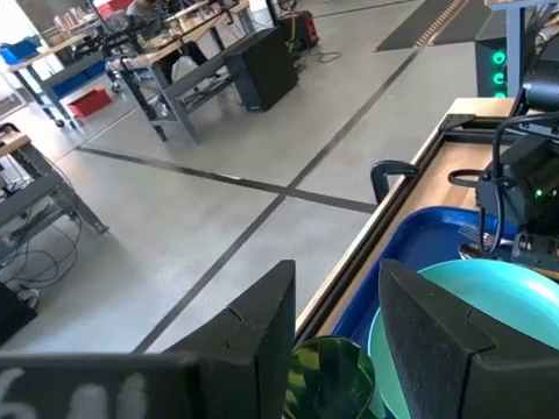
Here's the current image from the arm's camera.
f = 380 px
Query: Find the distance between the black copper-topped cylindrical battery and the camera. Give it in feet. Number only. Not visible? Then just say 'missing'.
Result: missing
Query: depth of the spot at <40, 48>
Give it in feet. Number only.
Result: 16.0
